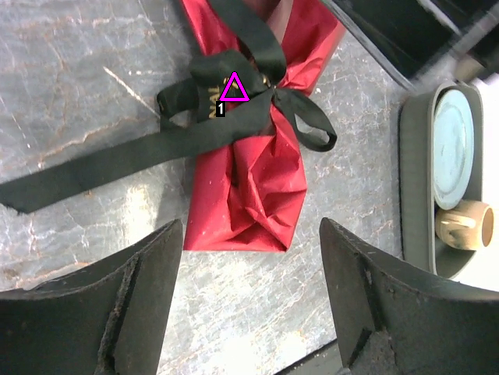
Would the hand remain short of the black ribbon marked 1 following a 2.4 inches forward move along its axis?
yes
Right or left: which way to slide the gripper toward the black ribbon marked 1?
left
